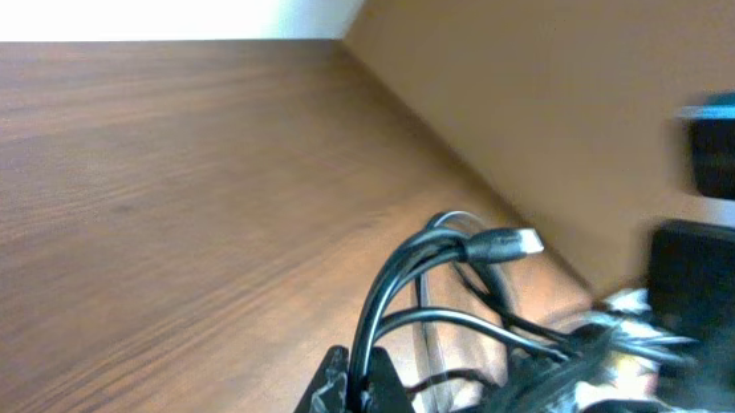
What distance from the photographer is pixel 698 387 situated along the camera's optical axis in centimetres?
16.0

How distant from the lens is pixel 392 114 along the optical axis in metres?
0.93

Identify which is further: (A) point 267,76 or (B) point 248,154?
(A) point 267,76

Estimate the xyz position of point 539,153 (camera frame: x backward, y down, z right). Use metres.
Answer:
(-0.900, -0.110, 0.357)

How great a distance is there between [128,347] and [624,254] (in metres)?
0.89

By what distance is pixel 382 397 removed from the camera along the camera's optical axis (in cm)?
6.9

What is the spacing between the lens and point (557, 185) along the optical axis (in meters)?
0.90

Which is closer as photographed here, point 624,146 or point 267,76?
point 267,76

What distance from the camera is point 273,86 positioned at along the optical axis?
2.430ft

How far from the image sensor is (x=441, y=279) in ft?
2.06

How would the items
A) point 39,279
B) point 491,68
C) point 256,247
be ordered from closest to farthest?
point 39,279, point 256,247, point 491,68

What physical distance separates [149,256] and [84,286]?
2.46 inches

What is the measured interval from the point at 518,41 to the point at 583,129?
21.4 cm

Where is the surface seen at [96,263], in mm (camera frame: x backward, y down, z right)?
(-380, 51, -243)

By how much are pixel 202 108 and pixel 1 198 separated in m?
0.28

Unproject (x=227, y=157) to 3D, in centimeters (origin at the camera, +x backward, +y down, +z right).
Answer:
(-56.2, -6.4, -18.3)

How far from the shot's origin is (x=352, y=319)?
0.50 metres

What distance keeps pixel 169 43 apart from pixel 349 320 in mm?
500

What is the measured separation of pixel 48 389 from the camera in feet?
0.99

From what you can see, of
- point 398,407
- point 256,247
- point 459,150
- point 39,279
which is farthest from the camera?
point 459,150

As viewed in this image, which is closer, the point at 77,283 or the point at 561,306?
the point at 77,283

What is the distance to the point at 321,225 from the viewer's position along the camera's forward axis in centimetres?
57.7

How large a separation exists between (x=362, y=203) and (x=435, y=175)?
0.25 metres
